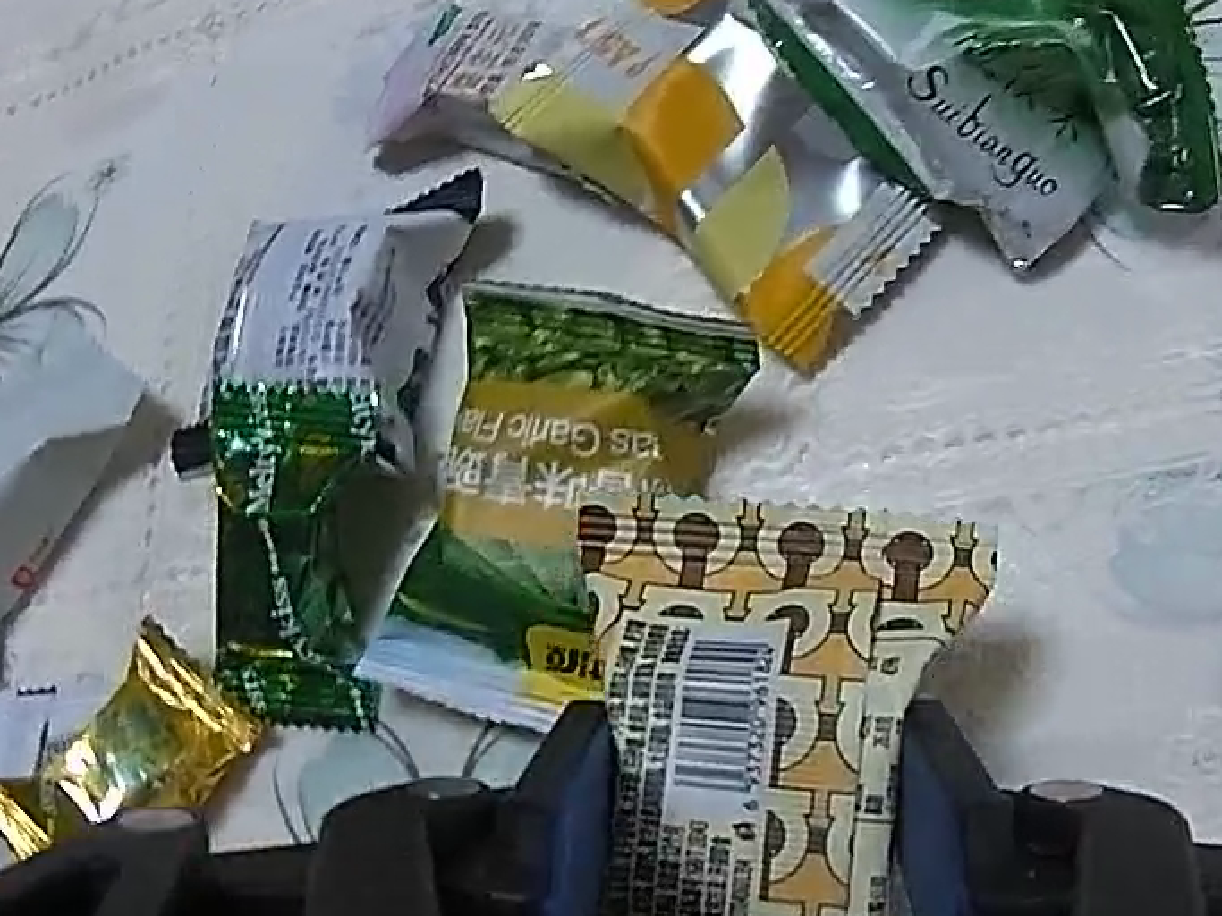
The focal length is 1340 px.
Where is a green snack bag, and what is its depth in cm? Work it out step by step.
Pixel: (600, 399)
Edge pixels: (497, 722), (620, 300)
Span in pixels = sqrt((620 - 497)^2 + (722 - 300)^2) = 440 px
Physical span: about 6.8 cm
Distance = focal length * physical span / span in pixels = 1340 * 6.8 / 440 = 20.7 cm
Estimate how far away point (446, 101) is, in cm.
24.3
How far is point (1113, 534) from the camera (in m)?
0.196
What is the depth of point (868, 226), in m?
0.219
